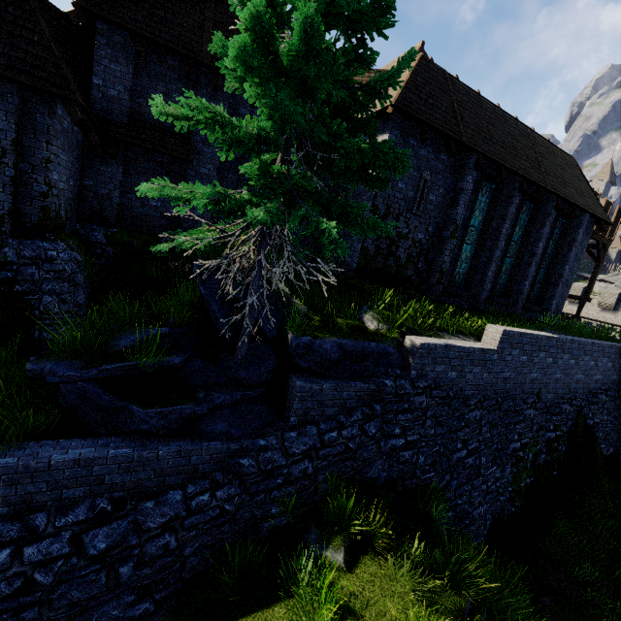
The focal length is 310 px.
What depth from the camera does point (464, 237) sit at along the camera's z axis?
1309 centimetres

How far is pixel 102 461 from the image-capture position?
5082 millimetres

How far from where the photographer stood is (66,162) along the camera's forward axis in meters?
8.35

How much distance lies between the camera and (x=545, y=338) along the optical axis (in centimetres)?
981

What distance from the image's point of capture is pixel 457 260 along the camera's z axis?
522 inches

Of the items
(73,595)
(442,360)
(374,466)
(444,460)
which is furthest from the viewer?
(444,460)

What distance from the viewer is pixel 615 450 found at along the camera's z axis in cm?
1369

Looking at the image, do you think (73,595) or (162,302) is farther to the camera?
(162,302)

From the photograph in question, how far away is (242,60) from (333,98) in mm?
2215

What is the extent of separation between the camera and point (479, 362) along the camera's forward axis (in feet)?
28.5

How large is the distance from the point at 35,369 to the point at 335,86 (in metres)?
6.96

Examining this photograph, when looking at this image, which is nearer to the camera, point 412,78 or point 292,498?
point 292,498

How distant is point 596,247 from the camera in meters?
22.8

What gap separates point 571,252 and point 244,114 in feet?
57.8

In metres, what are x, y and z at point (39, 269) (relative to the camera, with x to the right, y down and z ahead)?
(-6.41, -0.98, 7.34)

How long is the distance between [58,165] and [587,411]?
1932 cm

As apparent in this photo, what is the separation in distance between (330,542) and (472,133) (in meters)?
14.2

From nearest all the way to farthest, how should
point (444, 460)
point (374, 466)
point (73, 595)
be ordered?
1. point (73, 595)
2. point (374, 466)
3. point (444, 460)

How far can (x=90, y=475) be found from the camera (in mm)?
5062

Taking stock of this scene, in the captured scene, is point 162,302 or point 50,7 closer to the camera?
point 162,302

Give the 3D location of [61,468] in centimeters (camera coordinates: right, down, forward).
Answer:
(-389, 246, 485)

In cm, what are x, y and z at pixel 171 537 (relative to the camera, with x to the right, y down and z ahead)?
(-246, 400, 549)

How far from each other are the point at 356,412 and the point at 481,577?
370 cm
